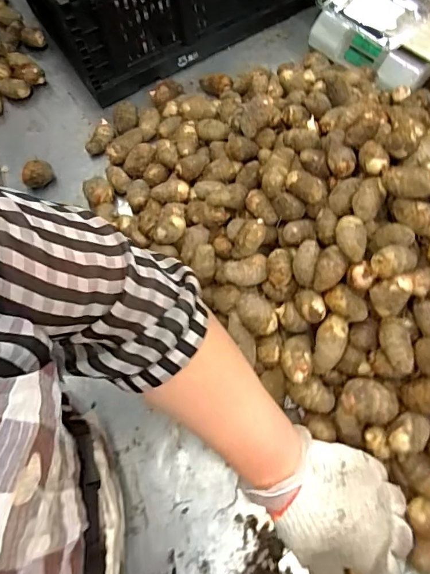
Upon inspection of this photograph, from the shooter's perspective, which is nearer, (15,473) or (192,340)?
(15,473)

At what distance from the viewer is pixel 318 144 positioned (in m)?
0.537

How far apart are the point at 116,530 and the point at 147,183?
412mm

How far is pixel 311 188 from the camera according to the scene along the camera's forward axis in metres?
0.493

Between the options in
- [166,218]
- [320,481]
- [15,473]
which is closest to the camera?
[15,473]

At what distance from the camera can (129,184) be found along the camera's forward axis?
0.647 meters

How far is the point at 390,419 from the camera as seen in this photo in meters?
0.487

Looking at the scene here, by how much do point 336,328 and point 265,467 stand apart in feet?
0.541

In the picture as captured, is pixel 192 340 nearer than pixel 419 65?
Yes

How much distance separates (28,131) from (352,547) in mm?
725

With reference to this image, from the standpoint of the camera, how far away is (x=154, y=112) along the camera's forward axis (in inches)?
26.92

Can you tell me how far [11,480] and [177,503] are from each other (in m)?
0.326

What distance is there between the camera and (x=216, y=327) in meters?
0.393

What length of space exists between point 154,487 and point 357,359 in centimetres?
26.3

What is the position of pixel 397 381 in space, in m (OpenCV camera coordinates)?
(0.197, 0.087, 0.497)

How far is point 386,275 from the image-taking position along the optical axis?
17.90 inches

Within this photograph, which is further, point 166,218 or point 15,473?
point 166,218

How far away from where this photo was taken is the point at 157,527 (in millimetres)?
543

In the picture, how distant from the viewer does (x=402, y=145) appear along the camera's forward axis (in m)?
0.456

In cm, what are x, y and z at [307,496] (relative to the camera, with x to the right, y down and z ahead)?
(8.0, 15.9, 42.2)

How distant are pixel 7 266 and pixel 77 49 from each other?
1.707ft

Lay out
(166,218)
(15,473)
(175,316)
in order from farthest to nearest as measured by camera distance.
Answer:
(166,218) > (175,316) > (15,473)

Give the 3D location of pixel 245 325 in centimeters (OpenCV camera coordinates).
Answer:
(3.7, 3.2, 52.4)
